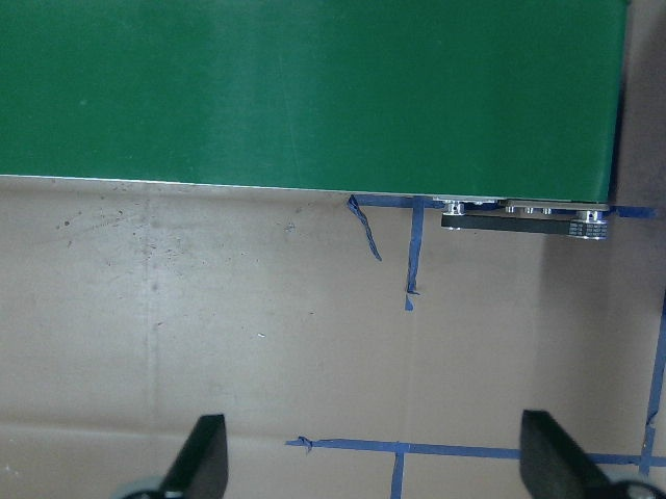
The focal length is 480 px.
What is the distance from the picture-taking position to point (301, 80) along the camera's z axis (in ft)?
1.206

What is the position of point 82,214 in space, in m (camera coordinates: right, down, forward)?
(-0.238, -0.033, 0.456)

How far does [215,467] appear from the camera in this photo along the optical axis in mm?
134

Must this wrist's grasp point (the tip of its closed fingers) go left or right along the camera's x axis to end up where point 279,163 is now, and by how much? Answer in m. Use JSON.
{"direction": "left", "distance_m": 0.055}

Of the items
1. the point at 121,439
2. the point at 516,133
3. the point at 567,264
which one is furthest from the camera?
the point at 121,439

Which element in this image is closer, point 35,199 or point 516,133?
point 516,133

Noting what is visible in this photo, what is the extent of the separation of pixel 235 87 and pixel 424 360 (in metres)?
0.296

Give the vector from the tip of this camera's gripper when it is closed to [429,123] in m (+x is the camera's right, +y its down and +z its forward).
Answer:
(0.060, -0.154, 0.208)

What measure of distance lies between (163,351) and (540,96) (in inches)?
15.79

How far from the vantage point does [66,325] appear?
471 millimetres

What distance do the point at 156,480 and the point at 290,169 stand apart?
348 millimetres

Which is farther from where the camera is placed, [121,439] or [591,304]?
[121,439]

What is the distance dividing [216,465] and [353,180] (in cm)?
26.9

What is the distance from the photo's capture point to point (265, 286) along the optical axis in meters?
0.460

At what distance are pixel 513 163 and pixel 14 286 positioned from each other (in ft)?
1.538

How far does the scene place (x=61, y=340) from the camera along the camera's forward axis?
473mm

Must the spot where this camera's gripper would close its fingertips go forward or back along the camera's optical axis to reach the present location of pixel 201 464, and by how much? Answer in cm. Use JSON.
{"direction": "back", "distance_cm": 4.0}

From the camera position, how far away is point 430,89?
1.199 feet

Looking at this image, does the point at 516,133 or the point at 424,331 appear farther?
the point at 424,331

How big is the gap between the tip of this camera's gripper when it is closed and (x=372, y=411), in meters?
0.328

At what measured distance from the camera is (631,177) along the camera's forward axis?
0.436 metres

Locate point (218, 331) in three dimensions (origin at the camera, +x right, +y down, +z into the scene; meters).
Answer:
(-0.113, 0.079, 0.467)

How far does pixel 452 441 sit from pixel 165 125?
38.8 cm

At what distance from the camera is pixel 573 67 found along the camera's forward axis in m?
0.361

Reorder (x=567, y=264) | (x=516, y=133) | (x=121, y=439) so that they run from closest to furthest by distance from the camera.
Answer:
(x=516, y=133) < (x=567, y=264) < (x=121, y=439)

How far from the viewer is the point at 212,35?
36.6 cm

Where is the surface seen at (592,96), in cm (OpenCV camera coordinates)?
(19.4, -11.6, 36.3)
